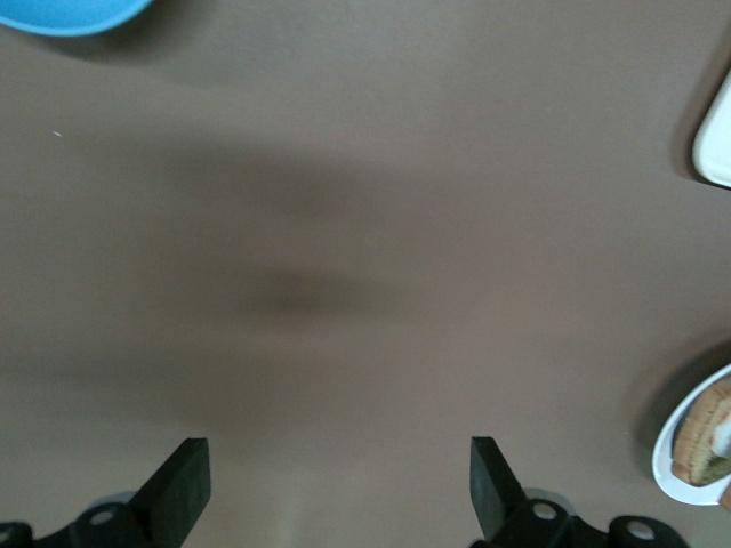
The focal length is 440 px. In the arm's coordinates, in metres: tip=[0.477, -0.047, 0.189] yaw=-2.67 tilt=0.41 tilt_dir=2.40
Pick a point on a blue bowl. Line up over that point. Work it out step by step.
Blue bowl: pixel (66, 17)
Spot straight below the gripper: (316, 247)
Error right in the image ≈ -0.119 m
Error up in the image ≈ 0.149 m
Image right, in the arm's axes = (cos(yaw), sin(yaw)) = (cos(-2.67), sin(-2.67)) = (-0.891, -0.454)
Image up, in the arm's axes = (-sin(yaw), cos(yaw)) = (0.454, -0.891)
Move = error right × image right + error up × image up = -0.119 × (-0.891, -0.454) + 0.149 × (0.454, -0.891) = (0.174, -0.079) m
Goal = tip + move = (0.477, -0.047) + (0.174, -0.079) = (0.651, -0.126) m
Distance to move = √(0.174² + (-0.079)²) = 0.191 m
Lined up already (within 0.02 m)? 0.191 ≥ 0.02, so no
